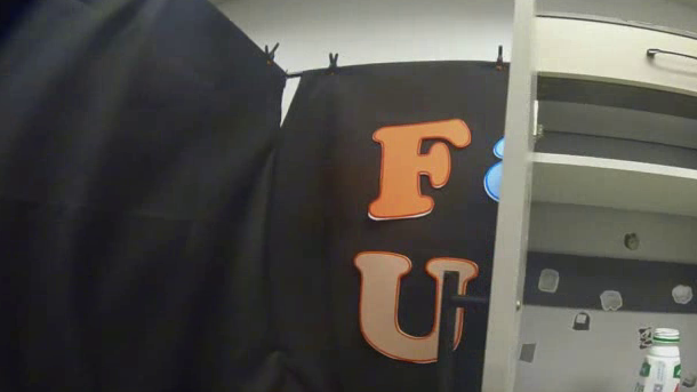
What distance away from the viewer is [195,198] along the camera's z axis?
852 millimetres

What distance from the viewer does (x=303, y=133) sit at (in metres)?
1.136

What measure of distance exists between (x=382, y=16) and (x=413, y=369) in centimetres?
133.4

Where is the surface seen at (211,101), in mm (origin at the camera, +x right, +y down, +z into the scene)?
(-387, -291, 914)

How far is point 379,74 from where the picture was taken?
1138mm

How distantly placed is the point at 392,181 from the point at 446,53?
1.696ft

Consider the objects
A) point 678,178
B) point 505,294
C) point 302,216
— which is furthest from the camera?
point 302,216

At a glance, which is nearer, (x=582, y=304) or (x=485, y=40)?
(x=582, y=304)

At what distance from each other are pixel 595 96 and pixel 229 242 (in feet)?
2.947

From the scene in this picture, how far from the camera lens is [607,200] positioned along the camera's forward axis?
55.1cm

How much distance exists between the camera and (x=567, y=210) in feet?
2.044

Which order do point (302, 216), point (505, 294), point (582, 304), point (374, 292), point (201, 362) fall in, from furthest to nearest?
point (302, 216), point (374, 292), point (201, 362), point (582, 304), point (505, 294)

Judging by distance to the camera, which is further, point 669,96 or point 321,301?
point 321,301

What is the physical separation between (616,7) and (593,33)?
0.884 meters

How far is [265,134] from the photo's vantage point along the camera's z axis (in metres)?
1.102

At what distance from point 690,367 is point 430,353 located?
2.064 feet

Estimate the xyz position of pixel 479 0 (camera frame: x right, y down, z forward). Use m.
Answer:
(0.376, -0.818, 1.090)

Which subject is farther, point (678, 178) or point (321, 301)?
point (321, 301)

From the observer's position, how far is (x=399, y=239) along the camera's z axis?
36.61 inches

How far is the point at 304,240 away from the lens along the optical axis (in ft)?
3.415

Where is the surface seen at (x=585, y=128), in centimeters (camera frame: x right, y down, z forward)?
(45.5, -17.4, 61.1)

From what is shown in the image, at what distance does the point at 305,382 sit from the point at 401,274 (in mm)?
462

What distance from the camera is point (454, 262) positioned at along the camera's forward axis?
846mm
